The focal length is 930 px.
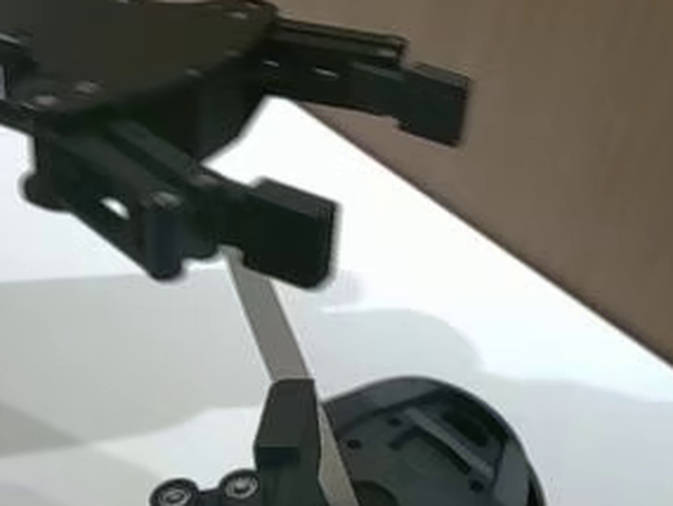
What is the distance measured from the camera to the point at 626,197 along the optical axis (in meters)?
0.497

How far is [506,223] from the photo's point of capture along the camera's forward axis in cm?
57.7

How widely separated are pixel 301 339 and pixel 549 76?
20.2 cm

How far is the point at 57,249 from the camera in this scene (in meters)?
0.516

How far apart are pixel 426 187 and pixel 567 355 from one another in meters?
0.168

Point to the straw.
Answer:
(284, 353)

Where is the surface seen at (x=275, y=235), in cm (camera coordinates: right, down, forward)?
(-1.2, -0.4, 20.1)

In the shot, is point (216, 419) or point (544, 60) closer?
point (216, 419)

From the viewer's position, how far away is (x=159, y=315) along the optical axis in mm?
488

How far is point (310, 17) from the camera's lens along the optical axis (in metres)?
0.671

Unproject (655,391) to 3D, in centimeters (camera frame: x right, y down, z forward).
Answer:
(17.6, 7.6, 49.7)

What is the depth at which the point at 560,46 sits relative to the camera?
1.646 feet

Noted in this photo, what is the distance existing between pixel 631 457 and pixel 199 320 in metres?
0.230

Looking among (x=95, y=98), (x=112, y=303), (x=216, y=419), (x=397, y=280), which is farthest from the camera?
(x=397, y=280)

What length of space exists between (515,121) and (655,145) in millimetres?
97

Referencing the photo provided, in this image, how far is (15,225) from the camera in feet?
1.724

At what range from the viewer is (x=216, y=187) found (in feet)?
0.640

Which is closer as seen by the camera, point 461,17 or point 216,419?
point 216,419
